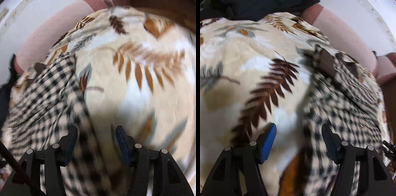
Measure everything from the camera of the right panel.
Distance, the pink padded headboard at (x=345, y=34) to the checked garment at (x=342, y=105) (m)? Approx. 0.534 meters.
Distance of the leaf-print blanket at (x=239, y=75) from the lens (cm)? Approx. 12.0 centimeters.
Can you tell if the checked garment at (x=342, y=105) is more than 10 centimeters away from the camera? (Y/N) Y.
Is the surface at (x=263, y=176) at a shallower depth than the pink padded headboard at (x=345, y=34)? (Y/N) Y.
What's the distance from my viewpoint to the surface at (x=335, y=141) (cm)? Approx. 7.7 centimeters.
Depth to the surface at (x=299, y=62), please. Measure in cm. Approx. 22.2 centimeters.
